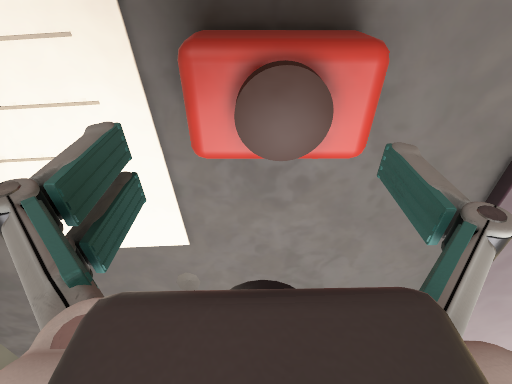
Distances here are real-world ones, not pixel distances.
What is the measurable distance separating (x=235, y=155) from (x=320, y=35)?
93 millimetres

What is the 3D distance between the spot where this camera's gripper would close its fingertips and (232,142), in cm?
6.0

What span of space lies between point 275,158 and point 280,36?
0.074 meters

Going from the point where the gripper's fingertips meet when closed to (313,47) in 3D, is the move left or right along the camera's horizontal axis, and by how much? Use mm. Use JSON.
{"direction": "right", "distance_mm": 32}

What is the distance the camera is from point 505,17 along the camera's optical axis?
0.194m

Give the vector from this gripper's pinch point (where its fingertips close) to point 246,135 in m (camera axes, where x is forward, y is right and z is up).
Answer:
(0.036, -0.007, 0.021)

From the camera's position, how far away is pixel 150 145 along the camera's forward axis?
0.250 m

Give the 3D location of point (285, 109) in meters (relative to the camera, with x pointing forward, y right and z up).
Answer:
(0.156, 0.017, 0.048)

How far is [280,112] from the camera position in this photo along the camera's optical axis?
15.7 centimetres

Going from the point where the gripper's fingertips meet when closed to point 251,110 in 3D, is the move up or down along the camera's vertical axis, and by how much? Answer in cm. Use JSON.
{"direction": "up", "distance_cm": 3.3}

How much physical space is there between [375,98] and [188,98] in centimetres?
11.8

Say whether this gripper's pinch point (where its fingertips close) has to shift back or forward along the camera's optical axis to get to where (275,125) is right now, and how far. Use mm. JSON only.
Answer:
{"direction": "forward", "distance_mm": 30}

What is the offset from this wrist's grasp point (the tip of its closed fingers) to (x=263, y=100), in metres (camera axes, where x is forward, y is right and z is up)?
(0.021, 0.003, 0.037)

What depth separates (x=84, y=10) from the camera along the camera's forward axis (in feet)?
0.612

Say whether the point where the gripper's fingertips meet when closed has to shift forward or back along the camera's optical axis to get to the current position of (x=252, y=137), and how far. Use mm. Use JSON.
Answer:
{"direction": "forward", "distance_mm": 36}

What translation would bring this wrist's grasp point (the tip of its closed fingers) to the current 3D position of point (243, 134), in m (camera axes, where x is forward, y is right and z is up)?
(0.036, -0.009, 0.021)

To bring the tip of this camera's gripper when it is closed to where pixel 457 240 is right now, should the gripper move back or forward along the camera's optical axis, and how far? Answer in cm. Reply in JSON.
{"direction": "back", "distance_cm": 5.5}

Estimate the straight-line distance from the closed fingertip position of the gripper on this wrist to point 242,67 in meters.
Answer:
0.064

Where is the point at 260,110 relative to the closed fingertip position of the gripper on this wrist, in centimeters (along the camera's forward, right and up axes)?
(2.4, 0.2, 3.3)

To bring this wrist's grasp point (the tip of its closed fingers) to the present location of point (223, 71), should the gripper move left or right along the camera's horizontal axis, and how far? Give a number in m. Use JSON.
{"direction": "left", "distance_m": 0.020}
